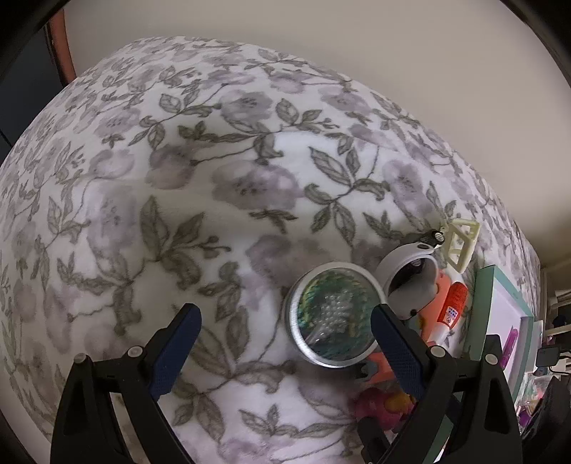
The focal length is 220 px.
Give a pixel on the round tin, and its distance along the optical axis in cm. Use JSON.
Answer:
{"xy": [334, 314], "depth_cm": 13.5}

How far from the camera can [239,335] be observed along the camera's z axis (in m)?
0.144

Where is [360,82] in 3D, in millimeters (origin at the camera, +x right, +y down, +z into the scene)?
(133, -283, 288)

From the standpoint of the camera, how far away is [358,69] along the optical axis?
27.0 cm

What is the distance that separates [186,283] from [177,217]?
0.053 meters

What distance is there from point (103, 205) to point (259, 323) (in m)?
0.173

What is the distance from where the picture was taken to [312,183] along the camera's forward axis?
0.635ft

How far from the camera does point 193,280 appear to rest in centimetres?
15.0

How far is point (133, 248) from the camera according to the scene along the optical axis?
14.7cm

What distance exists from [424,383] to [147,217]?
202mm

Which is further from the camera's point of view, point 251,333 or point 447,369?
point 251,333

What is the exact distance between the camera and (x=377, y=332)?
0.333 feet

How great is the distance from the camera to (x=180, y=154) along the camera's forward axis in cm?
18.1

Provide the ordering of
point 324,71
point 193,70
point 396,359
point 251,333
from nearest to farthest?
point 396,359
point 251,333
point 193,70
point 324,71

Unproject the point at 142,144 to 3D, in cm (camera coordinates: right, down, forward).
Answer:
(-14.9, -10.6, 17.7)

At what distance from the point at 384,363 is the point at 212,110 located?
0.286m

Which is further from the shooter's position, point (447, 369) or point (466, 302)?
point (466, 302)

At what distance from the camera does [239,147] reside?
19.3cm
